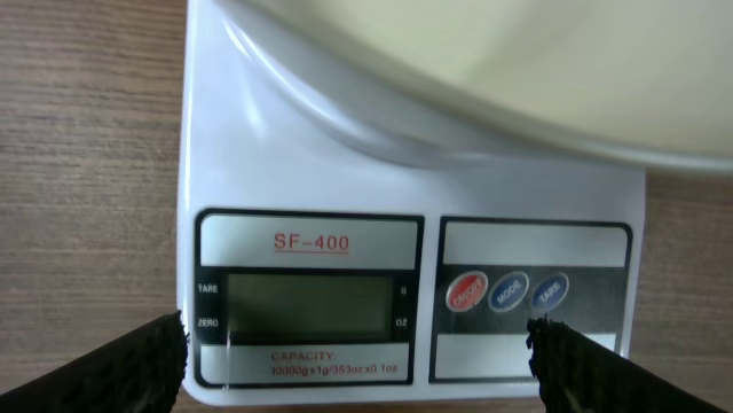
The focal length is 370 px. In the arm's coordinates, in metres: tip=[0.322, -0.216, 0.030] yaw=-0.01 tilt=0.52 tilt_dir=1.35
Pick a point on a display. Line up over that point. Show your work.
Display: at (308, 304)
Spot straight below the gripper: (355, 319)
Gap right in the picture ≈ -0.014 m
Gap up in the picture ≈ 0.005 m
Picture right, in the arm's axes = (cos(yaw), sin(yaw)) = (cos(-0.01), sin(-0.01)) = (1.000, -0.010)
Picture up, in the arm's axes = (-sin(yaw), cos(yaw)) = (0.010, 1.000)
Move = gap right * picture right + gap up * picture up = -0.014 * (1.000, -0.010) + 0.005 * (0.010, 1.000) = (-0.014, 0.005) m
Goal = tip + move = (0.322, -0.216) + (-0.014, 0.005) = (0.308, -0.211) m
Distance to move = sqrt((-0.014)^2 + 0.005^2) = 0.015 m
Lined up before moving (within 0.02 m)? 0.015 < 0.02, so yes
